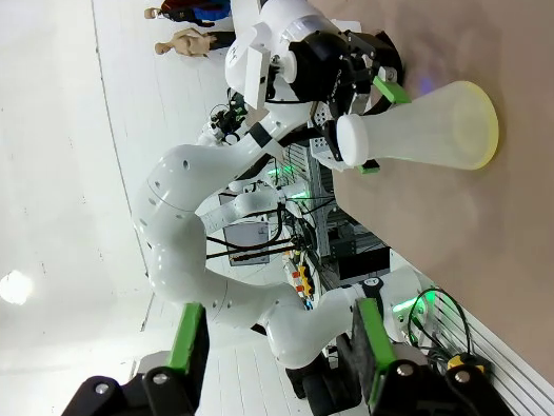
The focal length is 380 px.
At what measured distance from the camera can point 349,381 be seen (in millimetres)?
2556

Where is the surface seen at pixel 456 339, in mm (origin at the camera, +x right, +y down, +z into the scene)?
(402, 289, 754)

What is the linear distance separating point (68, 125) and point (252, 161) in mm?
3869

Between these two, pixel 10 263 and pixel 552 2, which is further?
pixel 10 263

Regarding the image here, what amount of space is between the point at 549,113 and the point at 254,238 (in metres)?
2.30

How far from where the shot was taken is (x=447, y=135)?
353 millimetres

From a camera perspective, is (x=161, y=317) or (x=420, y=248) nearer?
(x=420, y=248)

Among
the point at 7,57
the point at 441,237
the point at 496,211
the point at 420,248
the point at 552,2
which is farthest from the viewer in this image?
the point at 7,57

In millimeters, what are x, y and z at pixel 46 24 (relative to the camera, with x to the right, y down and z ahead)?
(-2474, -2020, 3295)

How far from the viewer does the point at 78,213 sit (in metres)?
3.99

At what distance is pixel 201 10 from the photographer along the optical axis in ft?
10.82

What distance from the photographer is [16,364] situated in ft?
10.80

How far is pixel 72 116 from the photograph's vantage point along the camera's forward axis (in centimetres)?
367.8

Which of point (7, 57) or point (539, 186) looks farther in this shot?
point (7, 57)

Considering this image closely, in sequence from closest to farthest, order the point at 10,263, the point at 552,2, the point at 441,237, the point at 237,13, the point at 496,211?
the point at 552,2 < the point at 496,211 < the point at 441,237 < the point at 237,13 < the point at 10,263

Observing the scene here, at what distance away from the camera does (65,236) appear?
4.02 meters

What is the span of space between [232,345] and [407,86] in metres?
3.32

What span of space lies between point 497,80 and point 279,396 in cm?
303.3

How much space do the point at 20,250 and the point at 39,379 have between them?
5.312ft

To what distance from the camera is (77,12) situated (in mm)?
3354

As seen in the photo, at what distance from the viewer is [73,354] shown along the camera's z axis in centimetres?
351.8

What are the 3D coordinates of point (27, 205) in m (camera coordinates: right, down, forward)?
(-2.886, -0.046, 3.793)

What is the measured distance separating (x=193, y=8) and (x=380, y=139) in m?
3.57
